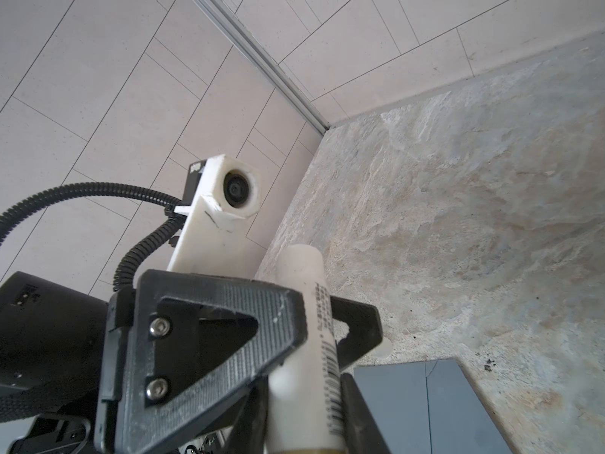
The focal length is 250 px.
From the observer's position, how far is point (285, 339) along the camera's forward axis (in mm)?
69

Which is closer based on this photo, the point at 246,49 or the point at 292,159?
the point at 246,49

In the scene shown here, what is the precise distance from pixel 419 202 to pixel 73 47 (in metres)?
0.688

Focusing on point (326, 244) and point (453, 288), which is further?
point (326, 244)

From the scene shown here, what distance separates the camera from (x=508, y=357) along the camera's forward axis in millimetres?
238

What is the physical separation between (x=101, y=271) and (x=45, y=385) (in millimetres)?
523

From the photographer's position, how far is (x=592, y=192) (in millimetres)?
258

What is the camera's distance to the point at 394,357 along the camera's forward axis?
1.022 ft

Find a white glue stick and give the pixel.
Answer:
(310,314)

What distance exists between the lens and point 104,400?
0.102 metres

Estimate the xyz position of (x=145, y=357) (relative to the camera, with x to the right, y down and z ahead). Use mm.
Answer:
(-62, 48, 96)

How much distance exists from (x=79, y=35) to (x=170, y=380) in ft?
2.239

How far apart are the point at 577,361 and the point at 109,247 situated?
74.2 centimetres

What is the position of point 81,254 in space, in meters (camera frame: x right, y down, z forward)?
(-0.469, 0.055, 0.528)

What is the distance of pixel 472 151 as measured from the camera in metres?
0.376

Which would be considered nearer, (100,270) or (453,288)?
(453,288)

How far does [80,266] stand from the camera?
0.528 metres

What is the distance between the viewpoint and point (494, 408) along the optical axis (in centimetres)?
22.7
